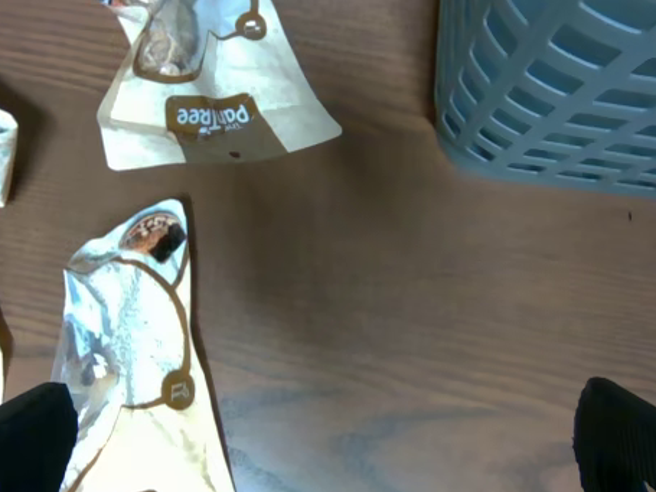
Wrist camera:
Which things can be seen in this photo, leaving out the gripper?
Cream and brown packets, a blue-grey basket

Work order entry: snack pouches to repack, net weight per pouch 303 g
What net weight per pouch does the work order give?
The work order gives a net weight of 303 g per pouch.

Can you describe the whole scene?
Cream and brown packets with clear windows lie on the left side of a brown wood-grain surface, and a slotted blue-grey plastic basket stands at the top right. Black gripper fingers show at the lower left and lower right edges. The middle of the surface is mostly empty.

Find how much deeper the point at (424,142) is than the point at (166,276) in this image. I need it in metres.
Close to 0.058 m.

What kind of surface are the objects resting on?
They are resting on a brown surface with a wood grain.

